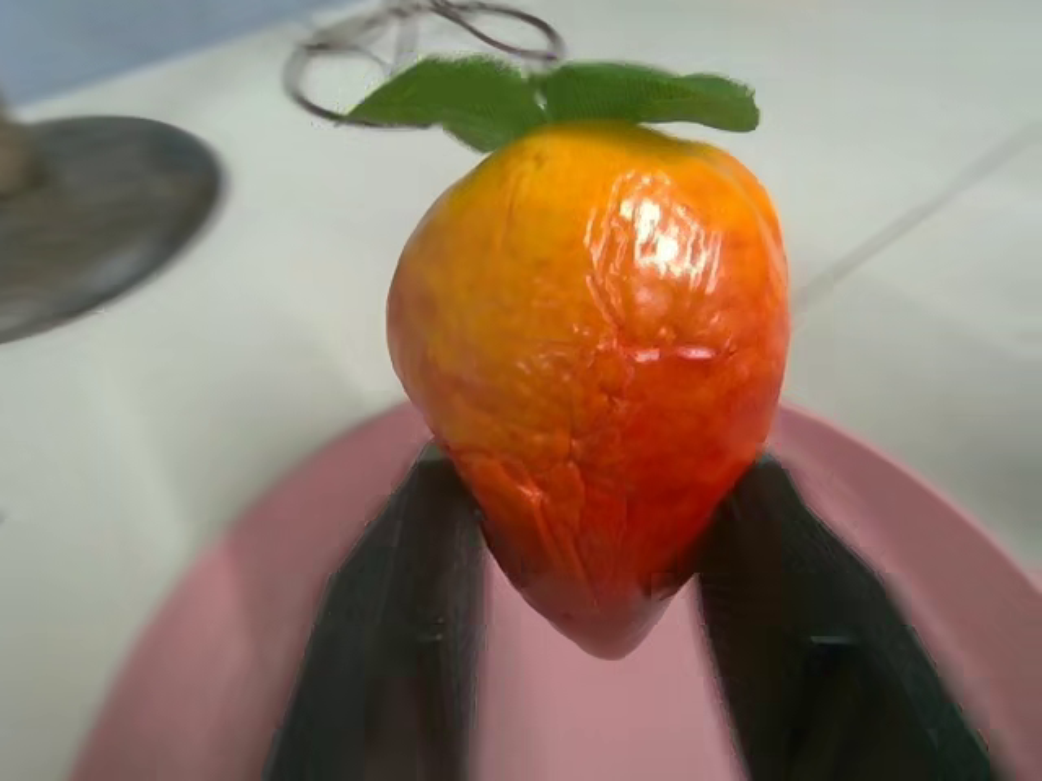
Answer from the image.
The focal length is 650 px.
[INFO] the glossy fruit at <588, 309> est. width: 4.6 centimeters
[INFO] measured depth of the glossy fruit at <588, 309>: 6.4 centimeters
